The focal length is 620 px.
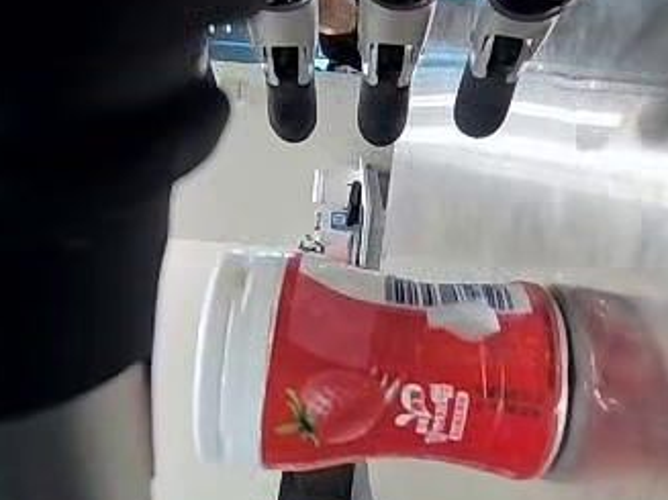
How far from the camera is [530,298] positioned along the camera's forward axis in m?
0.20

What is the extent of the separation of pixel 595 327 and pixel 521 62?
8.0 cm

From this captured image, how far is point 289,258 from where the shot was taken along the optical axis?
18.3 cm

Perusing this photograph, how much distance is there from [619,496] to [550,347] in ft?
0.14

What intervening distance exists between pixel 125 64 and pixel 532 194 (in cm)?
22.0

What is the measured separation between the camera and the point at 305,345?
16.7 centimetres

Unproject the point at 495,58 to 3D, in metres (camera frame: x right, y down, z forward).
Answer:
(0.037, -0.045, 0.148)

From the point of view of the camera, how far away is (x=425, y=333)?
180mm

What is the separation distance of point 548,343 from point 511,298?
0.060ft

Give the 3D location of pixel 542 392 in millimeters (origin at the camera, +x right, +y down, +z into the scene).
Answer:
(59, 41, 178)

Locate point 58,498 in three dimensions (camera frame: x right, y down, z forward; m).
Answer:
(-0.030, 0.027, 0.065)

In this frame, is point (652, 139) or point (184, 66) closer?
point (184, 66)

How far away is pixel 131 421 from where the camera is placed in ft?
0.23

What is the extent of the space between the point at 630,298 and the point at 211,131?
14.4cm

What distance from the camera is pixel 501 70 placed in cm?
15.2

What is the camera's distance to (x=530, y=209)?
25.0cm

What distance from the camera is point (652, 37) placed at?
171 millimetres

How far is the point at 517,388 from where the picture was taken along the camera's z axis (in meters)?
0.18

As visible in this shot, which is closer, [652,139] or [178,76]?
[178,76]

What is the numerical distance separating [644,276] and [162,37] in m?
0.15
